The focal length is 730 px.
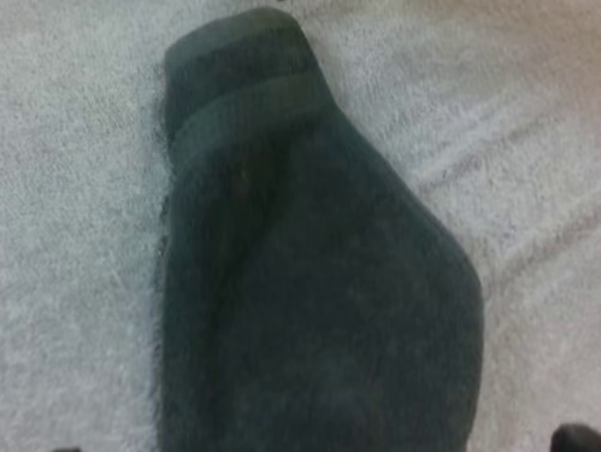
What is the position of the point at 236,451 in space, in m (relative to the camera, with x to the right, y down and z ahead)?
(-0.031, 0.110, 0.359)

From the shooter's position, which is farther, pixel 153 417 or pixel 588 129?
pixel 588 129

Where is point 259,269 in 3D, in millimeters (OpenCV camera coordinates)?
(-22, 23, 386)

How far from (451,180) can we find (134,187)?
7.36 inches

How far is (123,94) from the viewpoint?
0.386 metres

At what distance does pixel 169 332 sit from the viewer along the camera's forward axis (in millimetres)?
364

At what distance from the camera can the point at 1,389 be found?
33.0 centimetres

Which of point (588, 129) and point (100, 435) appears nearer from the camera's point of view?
point (100, 435)

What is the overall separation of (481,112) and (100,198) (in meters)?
0.239

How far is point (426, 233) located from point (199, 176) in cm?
13.6

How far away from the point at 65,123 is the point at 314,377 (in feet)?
0.598

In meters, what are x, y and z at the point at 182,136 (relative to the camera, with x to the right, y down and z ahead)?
(-0.064, -0.049, 0.399)

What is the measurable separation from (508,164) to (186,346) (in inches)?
9.05

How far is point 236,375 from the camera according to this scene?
36.8 centimetres

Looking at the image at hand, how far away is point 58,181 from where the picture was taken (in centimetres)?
36.3

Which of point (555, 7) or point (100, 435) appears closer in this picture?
point (100, 435)

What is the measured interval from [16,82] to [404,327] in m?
0.240

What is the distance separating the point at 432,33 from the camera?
46.4cm

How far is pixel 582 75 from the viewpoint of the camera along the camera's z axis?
1.627ft

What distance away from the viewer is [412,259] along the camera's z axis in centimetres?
41.8

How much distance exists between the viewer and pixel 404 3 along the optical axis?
462 millimetres
